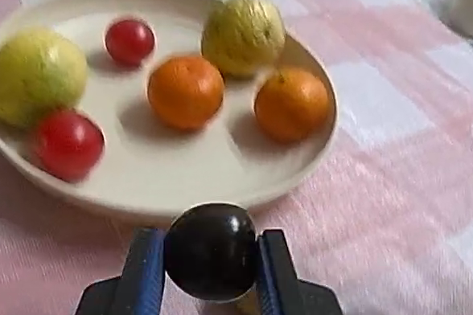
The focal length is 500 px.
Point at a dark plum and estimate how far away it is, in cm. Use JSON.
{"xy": [209, 251], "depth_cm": 11.4}
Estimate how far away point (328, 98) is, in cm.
26.6
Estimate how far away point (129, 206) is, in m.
0.19
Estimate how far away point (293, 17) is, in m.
0.40
